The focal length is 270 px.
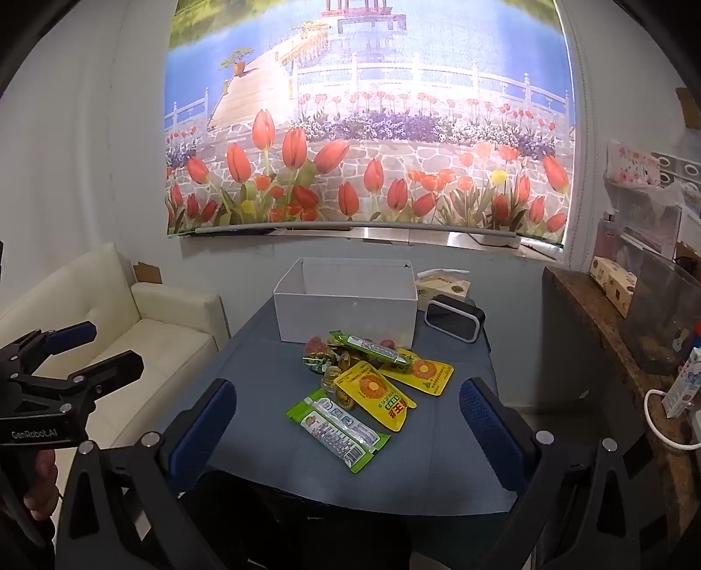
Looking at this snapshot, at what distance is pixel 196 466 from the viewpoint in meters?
0.069

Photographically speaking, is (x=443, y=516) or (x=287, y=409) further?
(x=287, y=409)

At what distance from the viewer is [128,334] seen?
3.295 feet

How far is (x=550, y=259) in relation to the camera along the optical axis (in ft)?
2.281

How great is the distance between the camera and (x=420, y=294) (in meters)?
0.658

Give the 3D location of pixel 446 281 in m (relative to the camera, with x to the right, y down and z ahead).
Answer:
(0.253, -0.054, 0.641)

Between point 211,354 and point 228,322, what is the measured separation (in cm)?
16.7

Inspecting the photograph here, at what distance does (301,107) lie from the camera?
620 mm

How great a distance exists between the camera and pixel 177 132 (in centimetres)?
70.4

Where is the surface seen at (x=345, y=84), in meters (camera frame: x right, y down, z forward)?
(0.000, -0.608, 0.569)

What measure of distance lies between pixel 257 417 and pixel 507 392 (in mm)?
1025

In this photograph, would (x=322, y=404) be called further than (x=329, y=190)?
No

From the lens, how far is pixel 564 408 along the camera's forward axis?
92.5 cm

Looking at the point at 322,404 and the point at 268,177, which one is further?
the point at 268,177

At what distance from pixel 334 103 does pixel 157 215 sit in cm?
90.7

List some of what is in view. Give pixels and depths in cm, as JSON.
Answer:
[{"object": "blue-grey table", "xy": [272, 373], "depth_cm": 49.5}, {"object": "white box", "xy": [345, 316], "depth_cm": 53.4}]

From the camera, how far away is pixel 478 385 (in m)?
0.096

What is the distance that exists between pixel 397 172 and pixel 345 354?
1.720 ft
